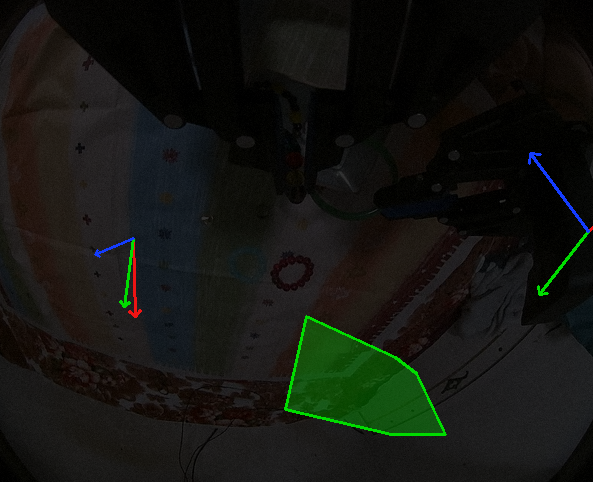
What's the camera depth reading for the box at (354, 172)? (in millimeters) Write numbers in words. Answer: two hundred forty-four millimetres
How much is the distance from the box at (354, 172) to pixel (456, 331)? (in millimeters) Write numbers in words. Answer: seven hundred twenty-eight millimetres
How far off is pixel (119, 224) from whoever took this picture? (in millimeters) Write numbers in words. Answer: two hundred seventy millimetres
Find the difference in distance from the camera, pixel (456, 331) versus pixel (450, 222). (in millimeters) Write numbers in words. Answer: four hundred seventy millimetres
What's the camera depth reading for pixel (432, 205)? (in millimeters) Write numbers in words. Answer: one hundred forty-two millimetres
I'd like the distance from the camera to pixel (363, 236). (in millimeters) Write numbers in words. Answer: three hundred sixty-three millimetres
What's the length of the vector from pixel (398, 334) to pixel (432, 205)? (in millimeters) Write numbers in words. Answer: six hundred three millimetres
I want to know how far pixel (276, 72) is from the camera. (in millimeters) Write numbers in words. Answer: two hundred four millimetres
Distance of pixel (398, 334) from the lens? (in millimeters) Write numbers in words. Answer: six hundred fifteen millimetres
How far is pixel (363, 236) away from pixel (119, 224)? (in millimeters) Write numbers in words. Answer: three hundred seventy-eight millimetres
